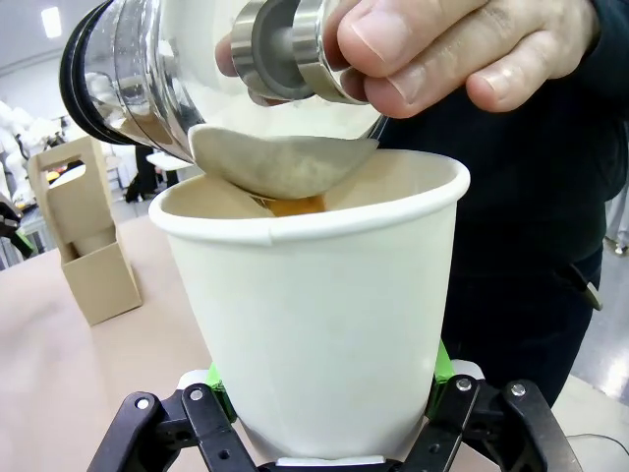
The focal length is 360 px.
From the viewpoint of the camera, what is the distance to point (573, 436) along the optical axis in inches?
35.49

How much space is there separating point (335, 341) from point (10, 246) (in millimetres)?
2263

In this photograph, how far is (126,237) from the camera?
66.8 centimetres

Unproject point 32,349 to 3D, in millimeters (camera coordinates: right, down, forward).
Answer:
(-364, 136, 346)

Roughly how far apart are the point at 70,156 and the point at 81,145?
0.88 inches

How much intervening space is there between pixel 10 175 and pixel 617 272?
4.301 metres

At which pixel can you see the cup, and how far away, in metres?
(319, 306), 0.065 metres

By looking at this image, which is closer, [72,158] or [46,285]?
[72,158]

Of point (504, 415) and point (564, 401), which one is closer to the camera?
point (504, 415)

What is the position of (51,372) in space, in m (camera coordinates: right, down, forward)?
(-0.299, 0.145, 0.311)

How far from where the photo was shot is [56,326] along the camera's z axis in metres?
0.393

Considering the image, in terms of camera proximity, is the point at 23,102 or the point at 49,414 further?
the point at 23,102

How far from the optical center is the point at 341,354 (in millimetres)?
70

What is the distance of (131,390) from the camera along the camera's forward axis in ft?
0.953

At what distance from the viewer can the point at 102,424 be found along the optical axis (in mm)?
251

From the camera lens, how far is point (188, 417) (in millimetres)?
86

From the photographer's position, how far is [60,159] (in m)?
0.388
